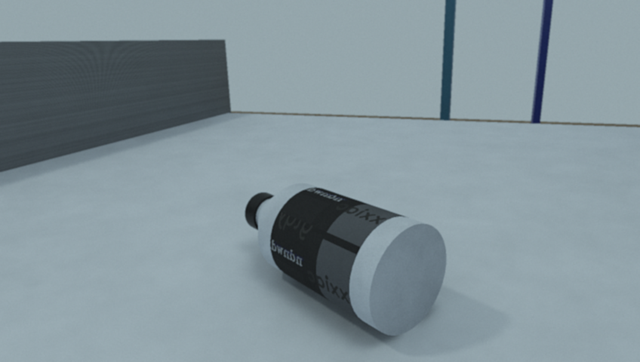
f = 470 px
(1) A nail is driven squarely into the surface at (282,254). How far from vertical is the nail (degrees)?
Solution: 87
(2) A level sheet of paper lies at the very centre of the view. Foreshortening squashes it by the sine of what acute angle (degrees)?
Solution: 17
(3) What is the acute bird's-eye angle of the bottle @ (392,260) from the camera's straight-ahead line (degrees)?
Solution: 39
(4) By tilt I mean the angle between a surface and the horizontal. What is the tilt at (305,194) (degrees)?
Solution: 12
